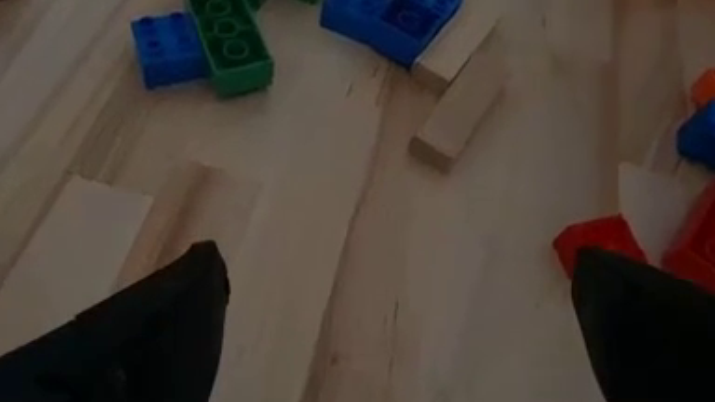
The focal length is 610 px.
can u tell if the tan wooden block at column 438, row 142 is left or right of gripper
right
I need the approach-axis distance from the fingertips to the tan wooden block at column 438, row 142. Report lengths in centimetres. Round it. Write numbers in words.
twenty-one centimetres
